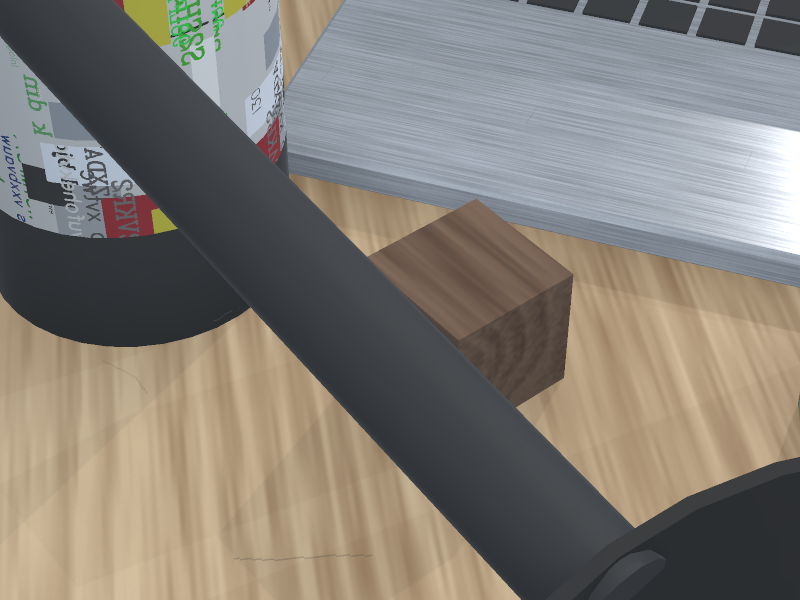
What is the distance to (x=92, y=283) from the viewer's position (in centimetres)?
45.7

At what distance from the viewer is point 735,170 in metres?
0.508

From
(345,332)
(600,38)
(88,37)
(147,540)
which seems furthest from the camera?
(600,38)

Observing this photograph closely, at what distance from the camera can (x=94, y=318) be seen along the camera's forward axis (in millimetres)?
466

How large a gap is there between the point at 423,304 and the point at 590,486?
0.478 ft

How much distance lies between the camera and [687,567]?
293 millimetres

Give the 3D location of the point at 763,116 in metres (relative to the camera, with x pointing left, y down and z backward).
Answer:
(-0.111, -0.056, -0.527)

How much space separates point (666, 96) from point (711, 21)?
0.143 ft

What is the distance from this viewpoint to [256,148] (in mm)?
327

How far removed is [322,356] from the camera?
11.96 inches

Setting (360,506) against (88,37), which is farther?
(360,506)

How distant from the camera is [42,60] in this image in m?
0.341

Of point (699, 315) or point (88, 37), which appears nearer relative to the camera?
point (88, 37)

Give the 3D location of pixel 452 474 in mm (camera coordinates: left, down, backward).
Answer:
(-9, 29, -289)

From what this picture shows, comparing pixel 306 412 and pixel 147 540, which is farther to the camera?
pixel 306 412

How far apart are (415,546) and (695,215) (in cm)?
13.7

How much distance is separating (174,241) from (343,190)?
3.30 inches

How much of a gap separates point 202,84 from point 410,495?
0.115m

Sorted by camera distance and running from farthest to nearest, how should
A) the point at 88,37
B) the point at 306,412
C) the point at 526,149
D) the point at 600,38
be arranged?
the point at 600,38 > the point at 526,149 > the point at 306,412 > the point at 88,37

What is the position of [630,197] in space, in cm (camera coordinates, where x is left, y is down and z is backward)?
(-6.7, -3.0, -50.0)

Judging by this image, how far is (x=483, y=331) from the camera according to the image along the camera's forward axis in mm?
425

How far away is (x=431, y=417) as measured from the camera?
292mm

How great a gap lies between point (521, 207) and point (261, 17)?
0.356 feet
